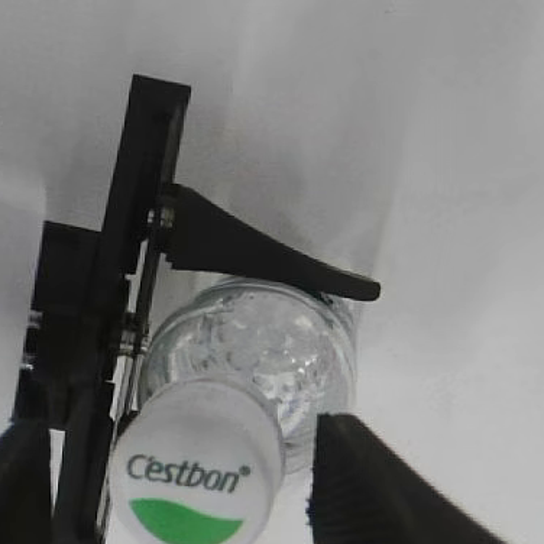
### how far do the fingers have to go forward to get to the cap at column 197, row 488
0.6 cm

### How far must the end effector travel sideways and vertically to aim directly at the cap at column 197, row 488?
right: 0.2 cm; down: 0.8 cm

